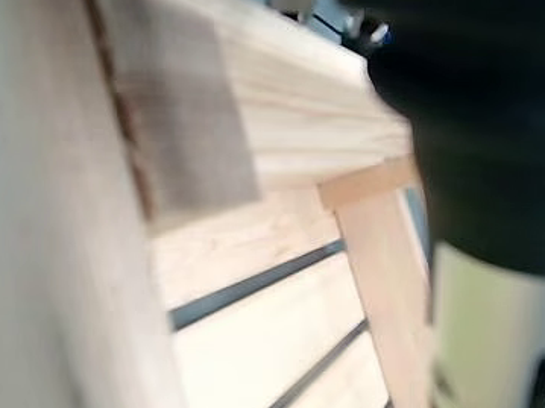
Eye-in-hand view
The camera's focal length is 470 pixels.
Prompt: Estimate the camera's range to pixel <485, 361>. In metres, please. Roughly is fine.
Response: 0.08 metres from the camera.

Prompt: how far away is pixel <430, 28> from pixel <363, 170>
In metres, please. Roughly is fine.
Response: Looks like 0.34 metres.

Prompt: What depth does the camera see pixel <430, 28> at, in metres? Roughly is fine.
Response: Approximately 0.06 metres.

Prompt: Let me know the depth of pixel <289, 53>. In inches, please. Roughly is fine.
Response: Its depth is about 4 inches.

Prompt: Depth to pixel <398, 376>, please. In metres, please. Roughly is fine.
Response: Looks like 0.41 metres.

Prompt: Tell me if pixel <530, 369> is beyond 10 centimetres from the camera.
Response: no

